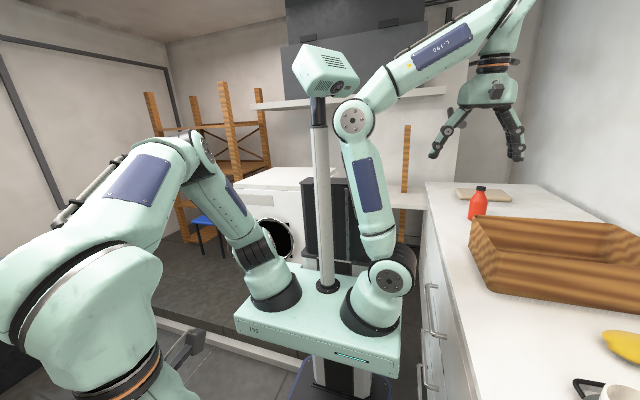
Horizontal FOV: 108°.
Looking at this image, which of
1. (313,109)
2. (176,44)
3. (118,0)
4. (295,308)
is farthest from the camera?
(176,44)

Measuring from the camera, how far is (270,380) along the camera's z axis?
148.9 centimetres

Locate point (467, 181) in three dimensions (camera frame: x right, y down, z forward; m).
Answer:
(1.672, -0.210, 2.676)

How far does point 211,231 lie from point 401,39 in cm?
330.4

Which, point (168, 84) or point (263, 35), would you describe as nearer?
point (263, 35)

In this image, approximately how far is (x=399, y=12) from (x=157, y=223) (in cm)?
241.2

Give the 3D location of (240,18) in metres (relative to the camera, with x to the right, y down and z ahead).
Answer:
(-0.926, -2.113, 2.748)

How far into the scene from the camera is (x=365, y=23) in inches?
79.24

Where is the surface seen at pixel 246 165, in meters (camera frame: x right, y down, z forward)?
(-0.965, -0.453, 3.098)

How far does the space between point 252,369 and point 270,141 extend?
2648 mm

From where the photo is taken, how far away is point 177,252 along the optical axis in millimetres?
3101

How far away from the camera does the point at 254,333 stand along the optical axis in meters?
0.75

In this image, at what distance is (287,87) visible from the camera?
2.36 metres

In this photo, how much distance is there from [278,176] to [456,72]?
1.79 m

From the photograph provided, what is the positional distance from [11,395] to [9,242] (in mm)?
1391

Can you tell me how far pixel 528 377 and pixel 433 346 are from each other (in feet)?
2.38

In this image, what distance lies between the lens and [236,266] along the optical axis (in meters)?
2.43

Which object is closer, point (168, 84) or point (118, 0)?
point (118, 0)

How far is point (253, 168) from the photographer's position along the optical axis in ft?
9.57

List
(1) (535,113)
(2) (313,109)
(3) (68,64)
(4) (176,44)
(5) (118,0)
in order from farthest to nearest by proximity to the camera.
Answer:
(4) (176,44)
(3) (68,64)
(5) (118,0)
(1) (535,113)
(2) (313,109)

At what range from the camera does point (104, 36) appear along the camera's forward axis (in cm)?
273.5

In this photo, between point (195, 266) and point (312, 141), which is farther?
point (195, 266)

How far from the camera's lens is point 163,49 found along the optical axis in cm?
339.3
